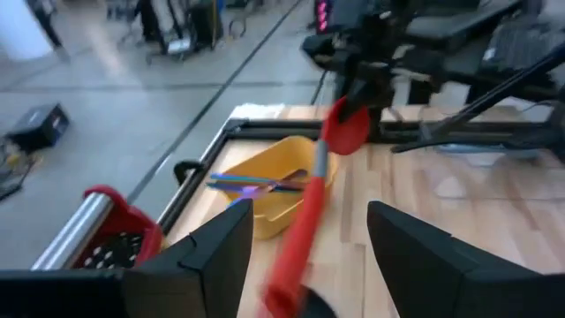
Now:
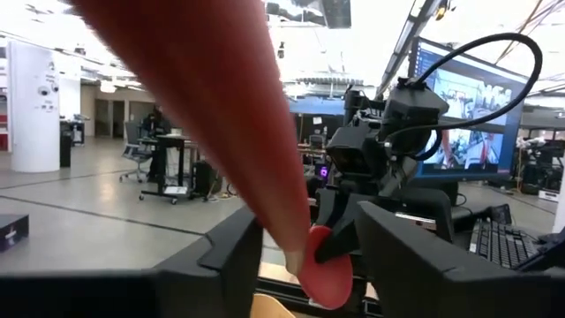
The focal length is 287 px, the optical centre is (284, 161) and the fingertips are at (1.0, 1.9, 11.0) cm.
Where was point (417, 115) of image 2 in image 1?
out of view
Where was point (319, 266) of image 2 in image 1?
[340, 125]
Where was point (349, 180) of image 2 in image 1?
[354, 44]
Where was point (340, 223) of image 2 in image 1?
[352, 89]
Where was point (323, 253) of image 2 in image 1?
[344, 114]
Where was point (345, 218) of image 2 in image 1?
[357, 83]
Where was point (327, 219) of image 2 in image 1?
[341, 87]
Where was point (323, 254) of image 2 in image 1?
[344, 115]
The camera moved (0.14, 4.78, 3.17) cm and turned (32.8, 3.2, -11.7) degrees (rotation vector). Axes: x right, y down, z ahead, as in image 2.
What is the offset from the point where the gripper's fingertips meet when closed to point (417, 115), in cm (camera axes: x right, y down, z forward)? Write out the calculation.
Same point in image 1: out of view, so can't triangulate
Depth by eye ~ 31.1 cm
Right of the camera = (x - centre x) * depth / focal length = (417 - 284) * 31.1 / 287 = 14.4 cm
Down from the camera = (y - centre y) * depth / focal length = (115 - 161) * 31.1 / 287 = -5.0 cm
Offset = (right, down, depth) - fingertips = (14.4, -5.0, 31.1) - (1.0, 1.9, 11.0) = (13.4, -6.9, 20.1) cm
Between the fingers? no
